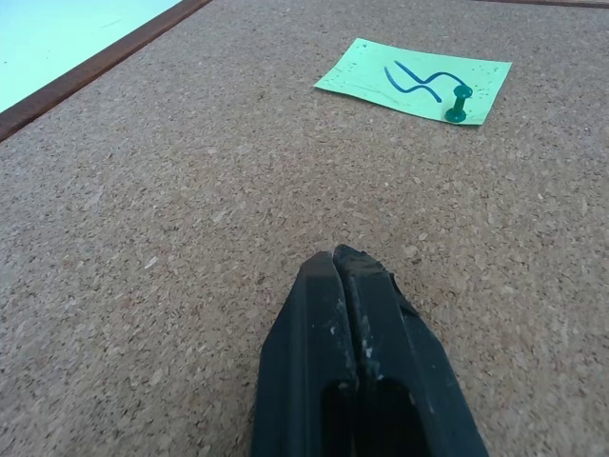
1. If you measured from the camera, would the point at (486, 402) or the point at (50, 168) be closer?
The point at (486, 402)
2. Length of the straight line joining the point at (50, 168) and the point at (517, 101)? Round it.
19 centimeters
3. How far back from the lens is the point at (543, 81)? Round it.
16 centimeters
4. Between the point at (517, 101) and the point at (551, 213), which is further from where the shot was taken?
The point at (517, 101)
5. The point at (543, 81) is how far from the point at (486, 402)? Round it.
14 centimeters
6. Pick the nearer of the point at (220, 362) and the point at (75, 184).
The point at (220, 362)
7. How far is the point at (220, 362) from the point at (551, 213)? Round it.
10 centimeters
